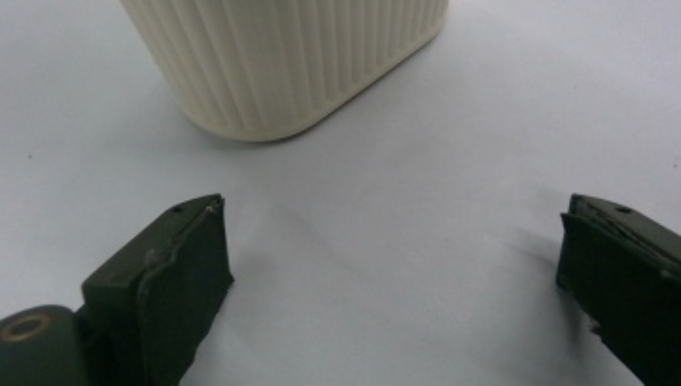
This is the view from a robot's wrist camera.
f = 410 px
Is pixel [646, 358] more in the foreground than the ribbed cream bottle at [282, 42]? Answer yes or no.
Yes
